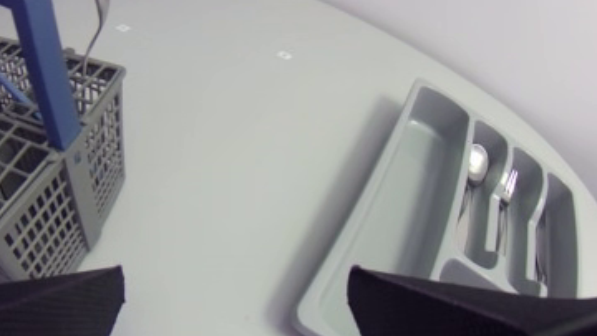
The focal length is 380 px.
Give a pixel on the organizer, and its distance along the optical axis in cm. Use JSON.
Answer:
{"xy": [453, 216], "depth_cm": 32.8}

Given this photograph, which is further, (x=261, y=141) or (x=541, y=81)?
(x=541, y=81)

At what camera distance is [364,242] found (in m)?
0.34

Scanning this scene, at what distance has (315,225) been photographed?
13.30 inches

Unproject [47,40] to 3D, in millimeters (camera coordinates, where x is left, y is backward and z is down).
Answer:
(111, -136, -60)

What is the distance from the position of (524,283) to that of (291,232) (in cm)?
25.8

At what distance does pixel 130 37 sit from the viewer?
0.46 m

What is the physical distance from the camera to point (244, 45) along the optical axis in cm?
51.1

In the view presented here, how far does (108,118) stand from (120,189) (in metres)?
0.09

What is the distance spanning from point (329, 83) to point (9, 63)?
38.8 cm

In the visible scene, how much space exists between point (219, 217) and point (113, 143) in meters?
0.11

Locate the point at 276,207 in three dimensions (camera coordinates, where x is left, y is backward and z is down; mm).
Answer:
(20, -338, 36)

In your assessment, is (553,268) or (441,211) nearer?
(441,211)

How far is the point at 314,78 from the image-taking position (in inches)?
19.70

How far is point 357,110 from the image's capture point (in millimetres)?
479

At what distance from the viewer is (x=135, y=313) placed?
23.7 centimetres

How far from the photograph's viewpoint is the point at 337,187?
377mm

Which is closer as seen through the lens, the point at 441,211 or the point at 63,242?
the point at 63,242
